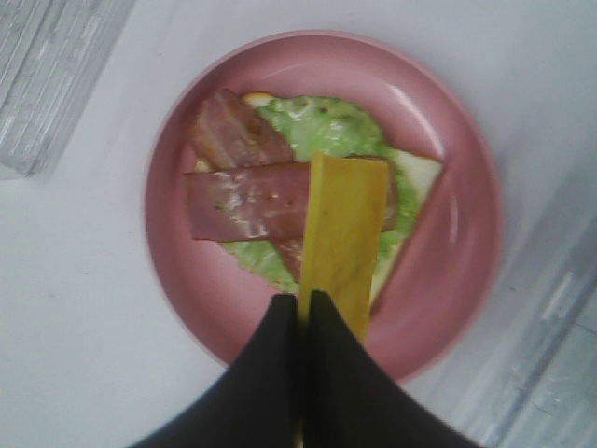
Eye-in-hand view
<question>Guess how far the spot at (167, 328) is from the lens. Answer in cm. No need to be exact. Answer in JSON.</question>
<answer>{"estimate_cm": 31}</answer>
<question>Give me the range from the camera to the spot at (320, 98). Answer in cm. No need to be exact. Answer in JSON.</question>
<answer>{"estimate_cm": 27}</answer>
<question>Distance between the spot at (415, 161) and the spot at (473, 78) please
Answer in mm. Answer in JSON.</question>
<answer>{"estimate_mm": 65}</answer>
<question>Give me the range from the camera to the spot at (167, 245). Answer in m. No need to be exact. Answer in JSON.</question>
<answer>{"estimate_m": 0.29}</answer>
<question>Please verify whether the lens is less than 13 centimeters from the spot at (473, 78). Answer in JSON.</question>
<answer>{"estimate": false}</answer>
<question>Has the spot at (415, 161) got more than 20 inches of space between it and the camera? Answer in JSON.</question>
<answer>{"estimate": false}</answer>
